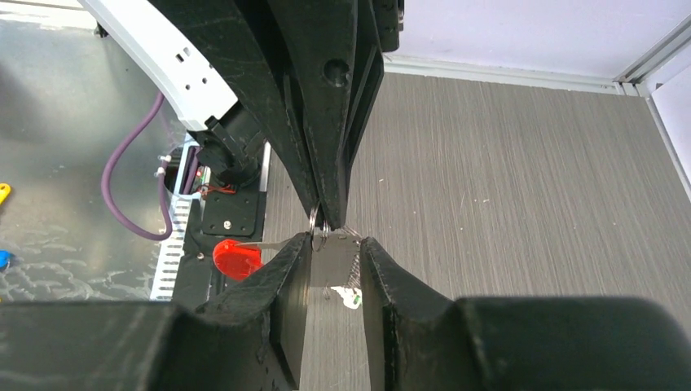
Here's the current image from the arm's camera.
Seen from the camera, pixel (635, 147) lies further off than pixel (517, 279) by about 13 cm.
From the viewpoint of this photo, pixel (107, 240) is 45 cm away.
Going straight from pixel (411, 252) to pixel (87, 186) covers 45 cm.
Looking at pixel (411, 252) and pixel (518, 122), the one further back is pixel (518, 122).
